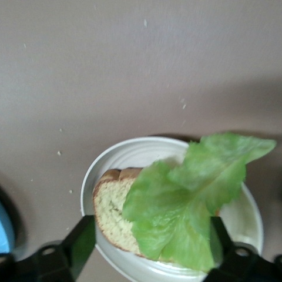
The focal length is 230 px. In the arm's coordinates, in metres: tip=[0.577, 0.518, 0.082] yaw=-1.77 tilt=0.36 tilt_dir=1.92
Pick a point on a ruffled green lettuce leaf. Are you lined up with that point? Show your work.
Ruffled green lettuce leaf: pixel (185, 200)
Spot straight below the gripper: (164, 208)
Offset right in the image ≈ 0.016 m
Offset up in the image ≈ 0.006 m
Image right, in the arm's axes = (cos(yaw), sin(yaw)) = (cos(-1.77), sin(-1.77)) = (-0.198, -0.980)
Image up, in the arm's axes = (-sin(yaw), cos(yaw)) = (0.980, -0.198)
Move = offset right × image right + offset up × image up = 0.016 × (-0.198, -0.980) + 0.006 × (0.980, -0.198) = (0.003, -0.017) m
Target = tip + move = (0.577, 0.518) + (0.003, -0.017) = (0.580, 0.501) m
Length of the move = √(0.003² + (-0.017)²) = 0.017 m
Lined up (within 0.02 m)? 0.017 < 0.02, so yes
